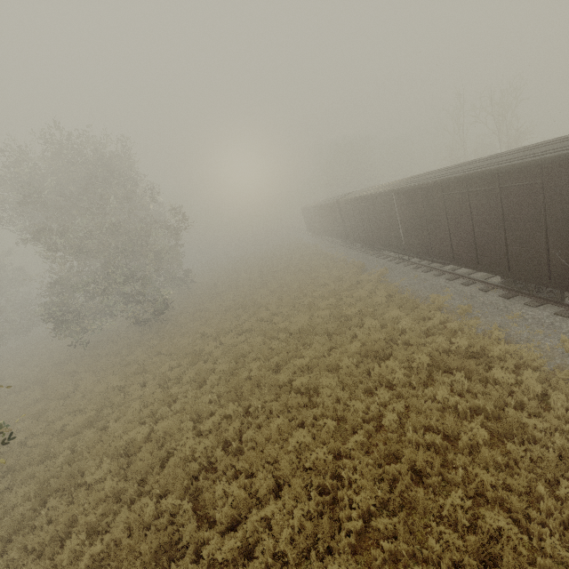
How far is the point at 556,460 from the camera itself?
5.28 meters

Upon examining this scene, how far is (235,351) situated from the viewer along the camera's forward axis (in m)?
14.5

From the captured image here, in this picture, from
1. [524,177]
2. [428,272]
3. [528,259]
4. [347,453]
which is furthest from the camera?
[428,272]

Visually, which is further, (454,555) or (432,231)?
(432,231)

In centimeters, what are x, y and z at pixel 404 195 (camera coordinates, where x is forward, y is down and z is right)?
(1400, -440, 593)

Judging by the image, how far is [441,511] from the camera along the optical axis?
5402mm

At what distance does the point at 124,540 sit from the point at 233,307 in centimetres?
1626

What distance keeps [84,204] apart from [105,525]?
20.3m

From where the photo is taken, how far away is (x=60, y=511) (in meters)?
7.96

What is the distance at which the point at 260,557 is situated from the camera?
5.47 m

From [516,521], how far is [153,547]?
23.0 feet

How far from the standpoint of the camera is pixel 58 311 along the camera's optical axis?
2002 cm

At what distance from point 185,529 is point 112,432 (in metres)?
6.38

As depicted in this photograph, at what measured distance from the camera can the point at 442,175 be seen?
11.5 meters

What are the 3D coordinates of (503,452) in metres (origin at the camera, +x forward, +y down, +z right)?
(6.17, 3.65, 4.75)

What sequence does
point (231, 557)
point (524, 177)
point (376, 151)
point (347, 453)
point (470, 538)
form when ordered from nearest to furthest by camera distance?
1. point (470, 538)
2. point (231, 557)
3. point (347, 453)
4. point (524, 177)
5. point (376, 151)

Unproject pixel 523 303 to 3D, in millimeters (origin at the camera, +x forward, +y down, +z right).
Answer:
(9961, 669, 8358)

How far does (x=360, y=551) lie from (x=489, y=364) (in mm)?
6184

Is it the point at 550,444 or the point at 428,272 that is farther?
the point at 428,272

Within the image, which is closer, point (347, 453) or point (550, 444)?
point (550, 444)

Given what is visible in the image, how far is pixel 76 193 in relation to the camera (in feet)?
67.4

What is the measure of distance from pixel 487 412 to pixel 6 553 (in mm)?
13186
